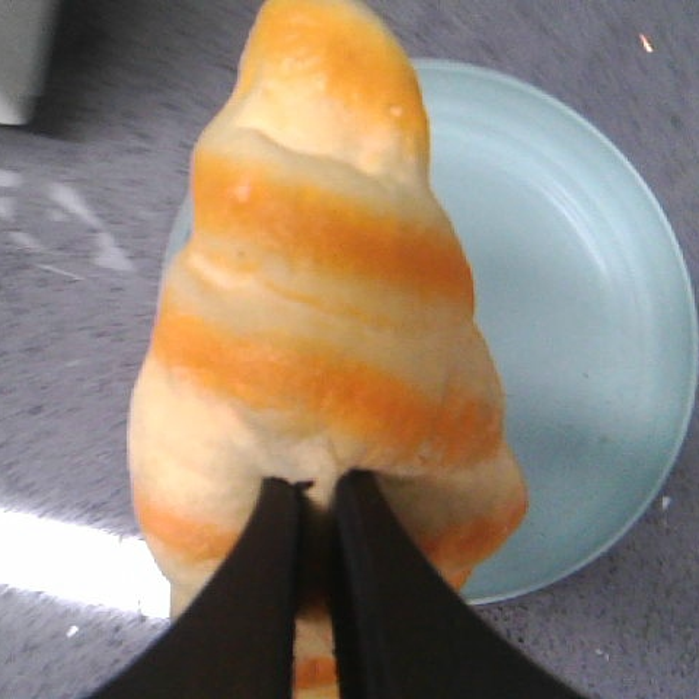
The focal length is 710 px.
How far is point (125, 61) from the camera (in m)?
0.296
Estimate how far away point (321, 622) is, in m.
0.110
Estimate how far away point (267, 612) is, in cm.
7.6
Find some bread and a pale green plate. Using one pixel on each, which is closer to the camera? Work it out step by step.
Bread: pixel (321, 312), depth ≈ 10.9 cm
Pale green plate: pixel (597, 351), depth ≈ 29.4 cm
Comparison: 10.9 < 29.4
Answer: bread
